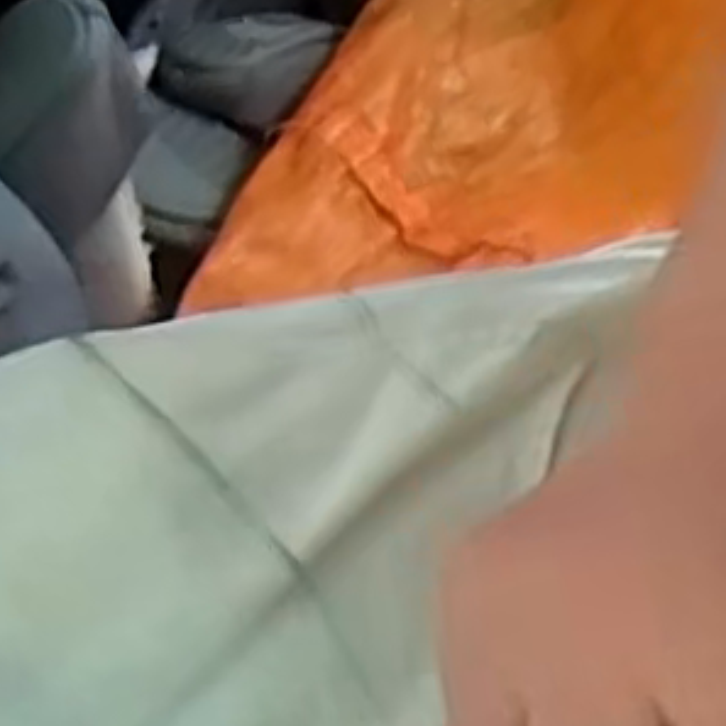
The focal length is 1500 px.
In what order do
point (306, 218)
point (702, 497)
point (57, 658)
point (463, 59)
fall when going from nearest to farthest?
point (702, 497), point (57, 658), point (306, 218), point (463, 59)

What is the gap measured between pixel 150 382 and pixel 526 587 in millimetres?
160

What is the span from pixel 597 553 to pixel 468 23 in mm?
582

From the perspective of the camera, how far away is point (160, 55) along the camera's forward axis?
76.3 centimetres

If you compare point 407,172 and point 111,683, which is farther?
point 407,172

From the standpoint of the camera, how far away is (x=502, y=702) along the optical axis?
0.239 metres

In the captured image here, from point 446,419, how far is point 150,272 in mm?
351

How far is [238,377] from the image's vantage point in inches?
15.35

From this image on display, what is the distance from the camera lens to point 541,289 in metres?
0.423

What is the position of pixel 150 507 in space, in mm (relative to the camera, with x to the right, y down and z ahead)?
(-50, 34, 353)

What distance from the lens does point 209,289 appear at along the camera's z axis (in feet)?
2.193

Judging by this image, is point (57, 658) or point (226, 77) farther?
point (226, 77)

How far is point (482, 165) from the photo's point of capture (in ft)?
2.532

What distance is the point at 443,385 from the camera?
386mm

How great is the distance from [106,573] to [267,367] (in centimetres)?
7.5

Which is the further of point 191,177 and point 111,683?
point 191,177

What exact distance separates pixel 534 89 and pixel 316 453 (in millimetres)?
466

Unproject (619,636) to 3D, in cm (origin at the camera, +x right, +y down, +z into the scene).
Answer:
(3.7, 4.0, 23.0)

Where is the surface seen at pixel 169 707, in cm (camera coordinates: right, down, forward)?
(-4.5, 7.9, 35.0)

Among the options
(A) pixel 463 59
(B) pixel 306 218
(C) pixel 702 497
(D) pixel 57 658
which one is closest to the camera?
(C) pixel 702 497

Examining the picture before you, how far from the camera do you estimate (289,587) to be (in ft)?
1.166

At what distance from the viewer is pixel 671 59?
82.9cm

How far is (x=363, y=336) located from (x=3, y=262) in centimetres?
25.3
